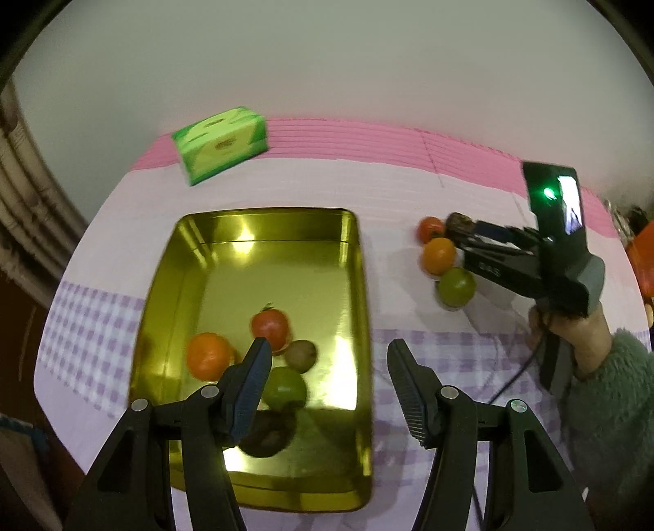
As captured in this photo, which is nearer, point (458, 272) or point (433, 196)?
point (458, 272)

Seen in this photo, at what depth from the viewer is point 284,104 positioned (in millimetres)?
408

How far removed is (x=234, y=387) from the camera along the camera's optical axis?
7.8 cm

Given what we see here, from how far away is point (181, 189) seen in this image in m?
0.319

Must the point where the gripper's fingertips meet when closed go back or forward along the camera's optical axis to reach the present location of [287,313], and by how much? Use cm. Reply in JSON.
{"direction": "forward", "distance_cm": 9.6}

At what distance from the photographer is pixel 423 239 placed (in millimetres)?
266

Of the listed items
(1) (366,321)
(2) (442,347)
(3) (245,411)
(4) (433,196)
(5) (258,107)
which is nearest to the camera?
(3) (245,411)

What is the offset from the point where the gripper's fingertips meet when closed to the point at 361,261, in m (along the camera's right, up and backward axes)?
(0.027, 0.046, -0.064)

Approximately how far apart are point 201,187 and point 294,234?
0.185 m

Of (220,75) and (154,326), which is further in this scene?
(220,75)

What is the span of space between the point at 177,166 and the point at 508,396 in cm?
57.2

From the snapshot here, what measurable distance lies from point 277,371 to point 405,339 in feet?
0.385

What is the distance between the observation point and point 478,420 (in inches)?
2.38

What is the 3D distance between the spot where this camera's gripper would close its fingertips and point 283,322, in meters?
0.074

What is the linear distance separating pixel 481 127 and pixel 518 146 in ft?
0.366

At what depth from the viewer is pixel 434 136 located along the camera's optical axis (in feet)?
1.363

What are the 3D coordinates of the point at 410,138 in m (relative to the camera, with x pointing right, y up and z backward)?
(0.154, 0.256, -0.403)

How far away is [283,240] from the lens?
0.870 feet

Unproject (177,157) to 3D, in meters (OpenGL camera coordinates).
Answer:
(-0.282, 0.223, -0.373)

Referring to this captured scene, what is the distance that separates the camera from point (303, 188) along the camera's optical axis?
0.316 m

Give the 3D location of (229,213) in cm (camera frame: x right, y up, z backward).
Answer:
(-9.7, 6.1, -22.8)

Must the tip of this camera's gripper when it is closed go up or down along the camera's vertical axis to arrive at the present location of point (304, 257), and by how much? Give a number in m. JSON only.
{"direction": "up", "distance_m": 0.053}

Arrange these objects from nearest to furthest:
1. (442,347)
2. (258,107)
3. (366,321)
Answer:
(366,321) < (442,347) < (258,107)

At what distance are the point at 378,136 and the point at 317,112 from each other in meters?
0.135

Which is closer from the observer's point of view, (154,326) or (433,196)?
(154,326)

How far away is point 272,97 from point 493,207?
17.47 inches

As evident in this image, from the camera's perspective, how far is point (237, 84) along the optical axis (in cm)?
36.2
